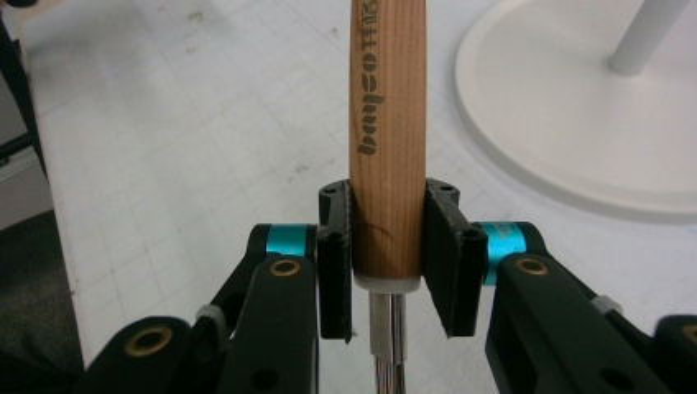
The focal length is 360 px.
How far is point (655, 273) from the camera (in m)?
0.17
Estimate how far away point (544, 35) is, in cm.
24.6
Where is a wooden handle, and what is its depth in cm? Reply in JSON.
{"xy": [388, 20], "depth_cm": 8.4}
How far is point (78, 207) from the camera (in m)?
0.25
